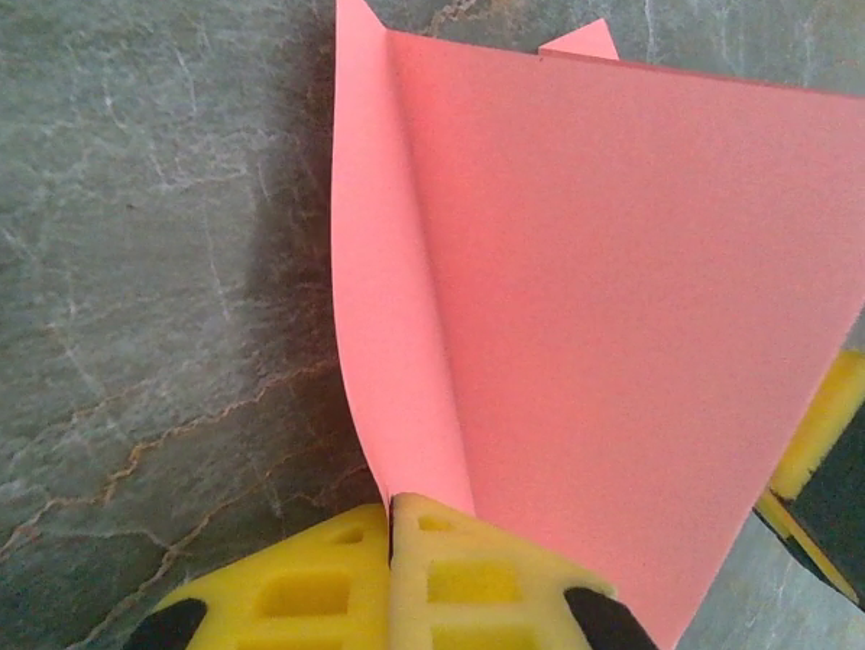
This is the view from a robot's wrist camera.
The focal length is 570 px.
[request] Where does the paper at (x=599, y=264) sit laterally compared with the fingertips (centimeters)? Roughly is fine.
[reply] 3 centimeters right
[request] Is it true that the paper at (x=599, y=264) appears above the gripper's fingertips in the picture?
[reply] yes
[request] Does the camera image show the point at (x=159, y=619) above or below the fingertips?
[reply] below
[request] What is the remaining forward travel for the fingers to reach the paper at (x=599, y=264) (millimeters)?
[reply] 23 millimeters
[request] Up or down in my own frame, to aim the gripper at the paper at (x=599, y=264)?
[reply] up
